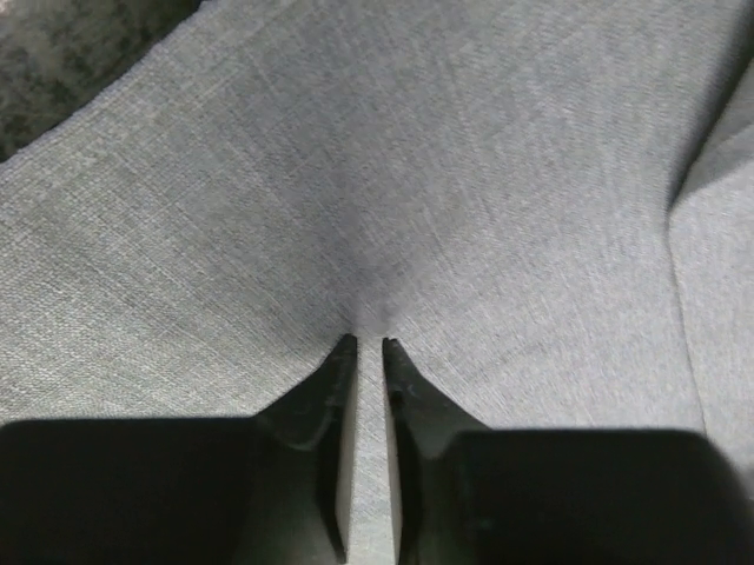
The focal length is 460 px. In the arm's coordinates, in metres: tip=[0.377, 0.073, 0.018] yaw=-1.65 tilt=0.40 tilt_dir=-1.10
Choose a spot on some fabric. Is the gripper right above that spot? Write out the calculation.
Fabric: pixel (443, 175)
Spot straight below the gripper: (365, 330)
Gap right in the image ≈ 0.023 m
Gap up in the image ≈ 0.053 m
Image right, in the arm's axes = (cos(yaw), sin(yaw)) = (cos(-1.65), sin(-1.65)) = (-0.079, -0.997)
Image up, in the arm's axes = (-sin(yaw), cos(yaw)) = (0.997, -0.079)
Move = gap right · image right + gap up · image up = 0.023 · (-0.079, -0.997) + 0.053 · (0.997, -0.079) = (0.051, -0.027) m
Target = tip + move = (0.377, 0.073) + (0.051, -0.027) = (0.428, 0.046) m
Distance to move = √(0.051² + (-0.027)²) = 0.058 m
Lined up (within 0.02 m)? 0.058 ≥ 0.02, so no
